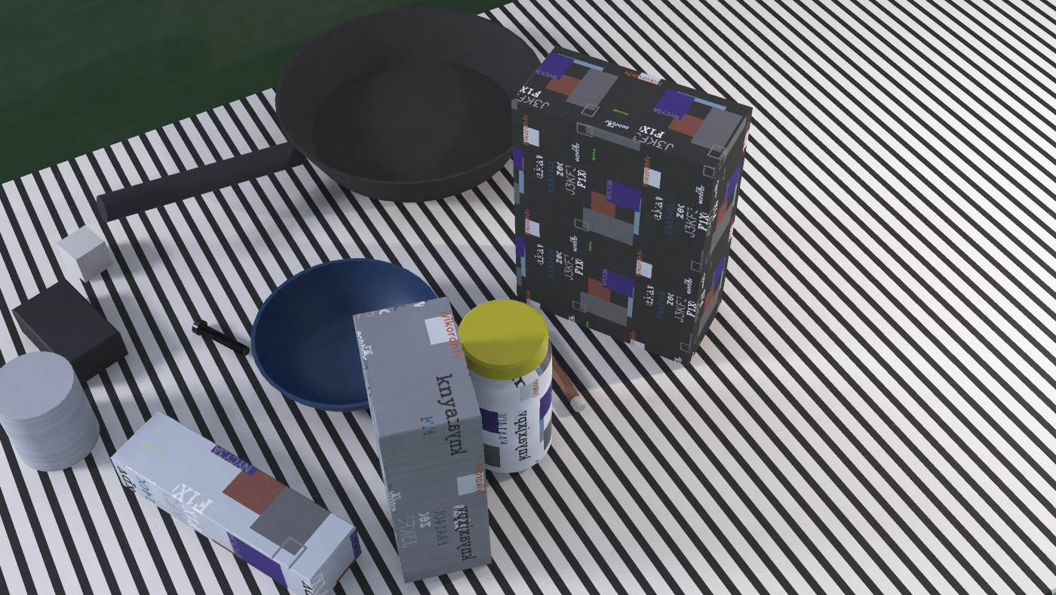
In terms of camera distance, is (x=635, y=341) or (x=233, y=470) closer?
(x=233, y=470)

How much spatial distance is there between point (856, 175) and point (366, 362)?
53.6 cm

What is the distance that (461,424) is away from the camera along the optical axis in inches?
28.26

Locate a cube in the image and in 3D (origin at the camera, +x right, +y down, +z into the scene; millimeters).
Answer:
[84,254], at (-356, -35, 1002)

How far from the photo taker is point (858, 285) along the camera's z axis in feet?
3.302

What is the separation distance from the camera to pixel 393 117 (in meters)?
1.141

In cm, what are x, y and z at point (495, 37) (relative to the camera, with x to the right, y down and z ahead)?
(-3.1, -24.2, 116.4)

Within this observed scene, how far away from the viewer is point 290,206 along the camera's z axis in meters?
1.073

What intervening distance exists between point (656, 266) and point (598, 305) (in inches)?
3.10

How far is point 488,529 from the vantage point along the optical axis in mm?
813

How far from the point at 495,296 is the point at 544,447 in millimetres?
162

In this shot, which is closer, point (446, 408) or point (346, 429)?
point (446, 408)

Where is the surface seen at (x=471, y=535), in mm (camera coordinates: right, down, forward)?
(-37, 155, 813)

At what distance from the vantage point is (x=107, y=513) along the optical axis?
0.876 meters

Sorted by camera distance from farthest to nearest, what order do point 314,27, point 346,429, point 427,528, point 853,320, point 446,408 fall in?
1. point 314,27
2. point 853,320
3. point 346,429
4. point 427,528
5. point 446,408

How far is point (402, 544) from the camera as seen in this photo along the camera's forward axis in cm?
79.9

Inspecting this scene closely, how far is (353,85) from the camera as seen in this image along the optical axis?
46.08 inches

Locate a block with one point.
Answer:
(71, 329)

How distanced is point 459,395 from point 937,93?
25.68 inches
